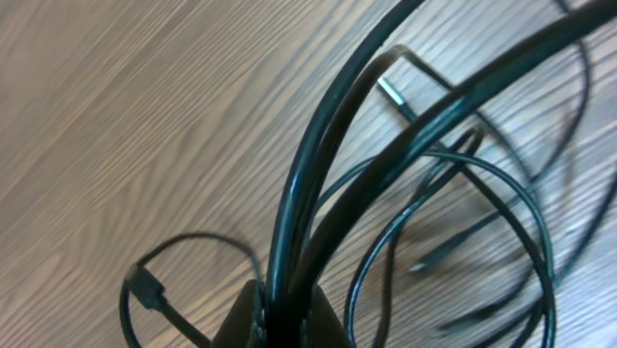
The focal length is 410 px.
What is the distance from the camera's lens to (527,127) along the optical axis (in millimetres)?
265

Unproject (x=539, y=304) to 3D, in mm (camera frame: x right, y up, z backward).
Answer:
(144, -82, -261)

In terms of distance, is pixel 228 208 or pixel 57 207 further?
pixel 57 207

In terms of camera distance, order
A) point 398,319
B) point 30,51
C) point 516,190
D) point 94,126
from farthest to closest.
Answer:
point 30,51, point 94,126, point 398,319, point 516,190

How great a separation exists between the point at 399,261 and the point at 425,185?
0.183 feet

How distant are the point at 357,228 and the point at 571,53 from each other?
0.179 meters

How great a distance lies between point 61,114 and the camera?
384 mm

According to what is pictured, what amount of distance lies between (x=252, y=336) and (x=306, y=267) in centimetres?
1.8

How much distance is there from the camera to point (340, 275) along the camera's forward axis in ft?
0.979

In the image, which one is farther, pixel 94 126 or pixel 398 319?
pixel 94 126

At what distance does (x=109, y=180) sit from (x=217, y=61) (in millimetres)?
149

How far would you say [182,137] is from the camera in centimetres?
34.1

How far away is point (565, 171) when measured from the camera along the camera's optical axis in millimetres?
259

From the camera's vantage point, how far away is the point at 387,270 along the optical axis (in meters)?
0.289

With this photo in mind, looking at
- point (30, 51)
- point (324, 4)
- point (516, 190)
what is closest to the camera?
point (516, 190)

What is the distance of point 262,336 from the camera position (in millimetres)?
77

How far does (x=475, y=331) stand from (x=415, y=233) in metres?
0.072

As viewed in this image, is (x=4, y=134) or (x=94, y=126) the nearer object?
(x=94, y=126)

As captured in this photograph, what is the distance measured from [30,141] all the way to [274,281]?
0.421 metres

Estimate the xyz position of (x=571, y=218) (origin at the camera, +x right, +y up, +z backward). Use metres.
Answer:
(0.162, -0.028, -0.257)

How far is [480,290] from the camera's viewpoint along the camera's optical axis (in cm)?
27.1

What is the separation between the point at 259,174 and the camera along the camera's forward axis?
319 mm

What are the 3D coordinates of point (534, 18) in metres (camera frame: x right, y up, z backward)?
(0.147, 0.102, -0.265)
